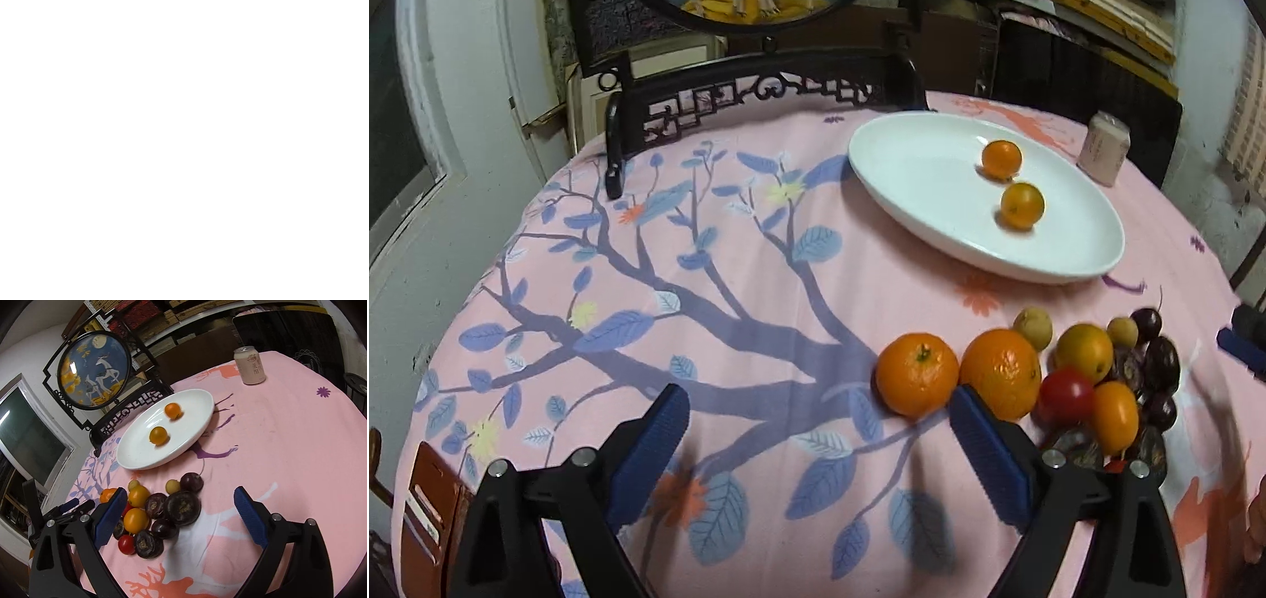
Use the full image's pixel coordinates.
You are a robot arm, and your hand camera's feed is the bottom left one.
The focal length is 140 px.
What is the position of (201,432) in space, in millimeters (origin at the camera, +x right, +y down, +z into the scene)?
(32, -28, 227)

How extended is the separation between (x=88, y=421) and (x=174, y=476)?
479mm

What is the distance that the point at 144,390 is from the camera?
0.464 m

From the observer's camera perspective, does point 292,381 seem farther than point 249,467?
Yes

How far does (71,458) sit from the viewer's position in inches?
41.80

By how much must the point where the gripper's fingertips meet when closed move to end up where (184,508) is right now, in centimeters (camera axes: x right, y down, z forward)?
(0.2, 3.1, 2.4)

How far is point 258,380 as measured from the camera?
27.1 cm

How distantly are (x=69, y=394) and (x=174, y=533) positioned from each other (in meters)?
0.575

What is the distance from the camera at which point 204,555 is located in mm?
121

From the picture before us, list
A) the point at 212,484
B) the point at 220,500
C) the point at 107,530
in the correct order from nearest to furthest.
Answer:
the point at 107,530
the point at 220,500
the point at 212,484

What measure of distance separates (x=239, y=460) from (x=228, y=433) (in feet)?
0.197

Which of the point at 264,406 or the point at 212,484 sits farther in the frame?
the point at 264,406

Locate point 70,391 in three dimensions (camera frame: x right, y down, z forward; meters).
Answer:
(-0.423, -0.221, 0.376)

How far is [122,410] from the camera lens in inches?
19.41

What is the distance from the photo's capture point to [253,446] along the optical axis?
183 mm

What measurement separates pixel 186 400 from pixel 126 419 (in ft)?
0.941

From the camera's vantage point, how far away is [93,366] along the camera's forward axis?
36.0 cm

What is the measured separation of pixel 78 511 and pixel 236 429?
0.996 ft

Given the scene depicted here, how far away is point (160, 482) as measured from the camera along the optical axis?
23.0cm

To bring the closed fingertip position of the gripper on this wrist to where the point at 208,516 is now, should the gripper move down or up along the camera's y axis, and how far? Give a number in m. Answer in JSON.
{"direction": "down", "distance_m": 0.043}

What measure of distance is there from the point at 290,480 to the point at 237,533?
84 mm

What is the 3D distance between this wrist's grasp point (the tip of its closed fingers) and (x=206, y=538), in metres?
0.068

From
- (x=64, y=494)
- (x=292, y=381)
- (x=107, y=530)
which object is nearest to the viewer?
(x=107, y=530)

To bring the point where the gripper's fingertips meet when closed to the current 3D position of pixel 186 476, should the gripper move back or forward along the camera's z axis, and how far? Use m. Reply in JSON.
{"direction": "forward", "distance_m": 0.054}

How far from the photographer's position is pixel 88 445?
122.6 centimetres

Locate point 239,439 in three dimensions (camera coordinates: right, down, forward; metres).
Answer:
(0.090, -0.015, 0.205)

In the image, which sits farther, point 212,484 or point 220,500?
point 212,484
